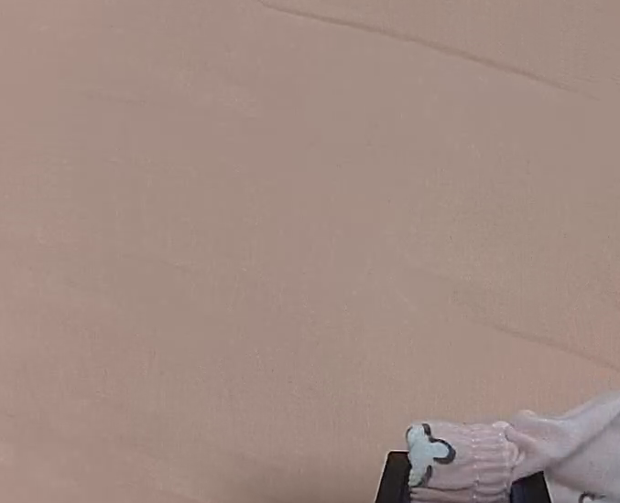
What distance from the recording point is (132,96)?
0.20m

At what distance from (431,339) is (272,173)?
73 millimetres

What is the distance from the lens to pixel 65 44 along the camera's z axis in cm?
21.6

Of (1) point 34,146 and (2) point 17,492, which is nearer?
(2) point 17,492

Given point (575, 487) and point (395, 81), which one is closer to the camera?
point (575, 487)

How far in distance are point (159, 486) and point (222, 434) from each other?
0.02m

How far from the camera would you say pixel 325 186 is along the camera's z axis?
174 mm

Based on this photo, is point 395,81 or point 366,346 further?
point 395,81

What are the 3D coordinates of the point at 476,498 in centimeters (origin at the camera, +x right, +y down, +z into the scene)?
(2.9, 4.6, 9.3)

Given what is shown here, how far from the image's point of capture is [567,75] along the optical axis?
0.689ft

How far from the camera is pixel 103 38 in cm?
21.7

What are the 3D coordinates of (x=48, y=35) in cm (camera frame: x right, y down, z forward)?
(-12.2, -9.7, 22.1)

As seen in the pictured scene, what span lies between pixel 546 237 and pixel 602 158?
5.0cm

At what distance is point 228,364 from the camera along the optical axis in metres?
0.14

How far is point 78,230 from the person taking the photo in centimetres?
16.6

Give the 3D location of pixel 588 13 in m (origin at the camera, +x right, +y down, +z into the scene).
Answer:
(0.131, -0.126, 0.241)

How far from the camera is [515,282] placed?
0.15 meters

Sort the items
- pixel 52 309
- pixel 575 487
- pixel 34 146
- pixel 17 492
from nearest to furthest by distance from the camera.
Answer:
pixel 575 487 < pixel 17 492 < pixel 52 309 < pixel 34 146

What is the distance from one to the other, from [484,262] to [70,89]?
167mm

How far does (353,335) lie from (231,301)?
3.5 centimetres

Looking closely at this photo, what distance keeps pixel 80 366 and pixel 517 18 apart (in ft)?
0.73

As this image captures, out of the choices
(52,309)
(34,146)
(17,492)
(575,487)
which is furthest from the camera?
(34,146)

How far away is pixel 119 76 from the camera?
203 millimetres
